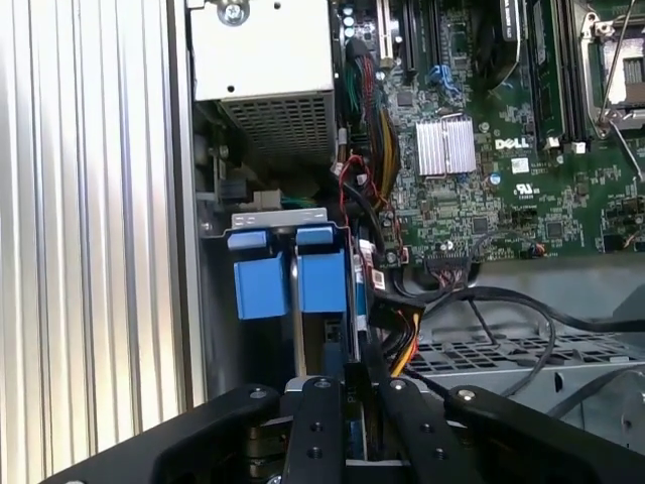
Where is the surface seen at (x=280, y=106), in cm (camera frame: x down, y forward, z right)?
(-6.8, 19.3, -2.1)

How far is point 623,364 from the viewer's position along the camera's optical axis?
0.750 feet

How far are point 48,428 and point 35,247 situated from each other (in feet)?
0.53

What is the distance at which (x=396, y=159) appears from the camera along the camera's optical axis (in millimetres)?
259

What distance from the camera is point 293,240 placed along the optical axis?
0.19 metres

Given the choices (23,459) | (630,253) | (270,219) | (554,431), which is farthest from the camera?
(23,459)

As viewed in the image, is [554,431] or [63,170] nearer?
[554,431]

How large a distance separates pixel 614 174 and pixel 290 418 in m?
0.33

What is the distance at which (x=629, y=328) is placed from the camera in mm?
256

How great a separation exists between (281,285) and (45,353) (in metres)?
0.29

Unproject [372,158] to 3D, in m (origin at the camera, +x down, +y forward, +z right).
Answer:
(-0.058, 0.261, 0.032)

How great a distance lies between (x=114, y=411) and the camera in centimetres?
34.8

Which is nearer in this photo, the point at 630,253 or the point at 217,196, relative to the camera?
the point at 217,196

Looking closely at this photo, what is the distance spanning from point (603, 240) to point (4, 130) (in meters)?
0.52

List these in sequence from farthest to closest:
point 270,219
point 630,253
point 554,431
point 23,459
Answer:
point 23,459, point 630,253, point 270,219, point 554,431

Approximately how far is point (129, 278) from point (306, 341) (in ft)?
0.76

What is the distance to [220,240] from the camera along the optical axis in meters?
0.19

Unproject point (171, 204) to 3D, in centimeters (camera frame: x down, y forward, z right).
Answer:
(-3.8, 35.1, -13.4)

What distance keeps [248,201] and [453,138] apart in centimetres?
18.6

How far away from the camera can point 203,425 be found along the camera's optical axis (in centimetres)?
9.5

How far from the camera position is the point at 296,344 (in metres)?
0.19

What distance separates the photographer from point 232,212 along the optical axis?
0.21 m
